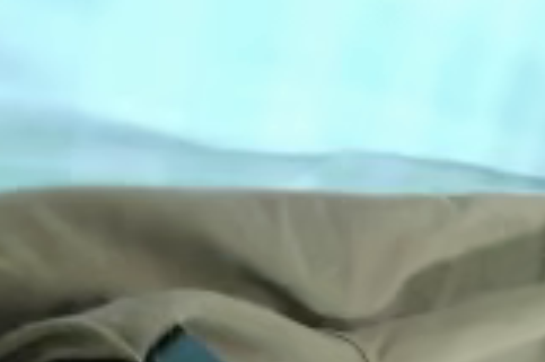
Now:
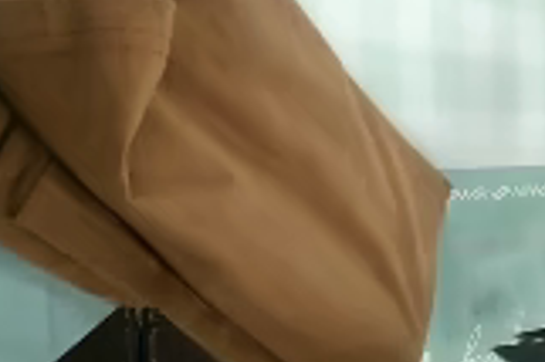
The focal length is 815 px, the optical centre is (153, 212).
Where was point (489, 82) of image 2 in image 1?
out of view
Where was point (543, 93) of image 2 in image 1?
out of view
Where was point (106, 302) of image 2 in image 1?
out of view
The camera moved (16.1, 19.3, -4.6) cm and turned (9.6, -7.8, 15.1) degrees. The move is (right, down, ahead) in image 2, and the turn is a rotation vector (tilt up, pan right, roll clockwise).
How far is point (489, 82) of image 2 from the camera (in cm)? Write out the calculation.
In image 1: out of view, so can't triangulate
Depth ~ 56.6 cm
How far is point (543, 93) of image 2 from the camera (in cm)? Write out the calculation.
In image 1: out of view, so can't triangulate
Depth ~ 61.3 cm
